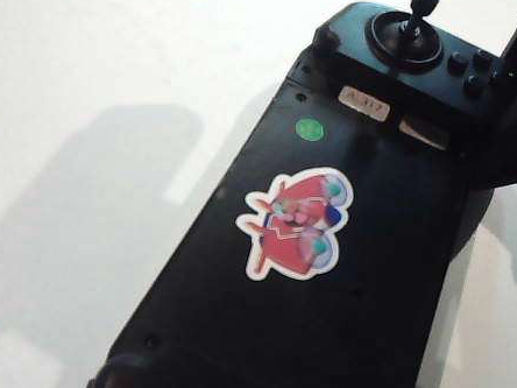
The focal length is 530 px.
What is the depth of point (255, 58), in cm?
23.2
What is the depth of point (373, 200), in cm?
18.3
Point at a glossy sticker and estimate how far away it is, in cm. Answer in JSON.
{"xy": [297, 218], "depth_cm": 17.0}
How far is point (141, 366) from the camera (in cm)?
12.8
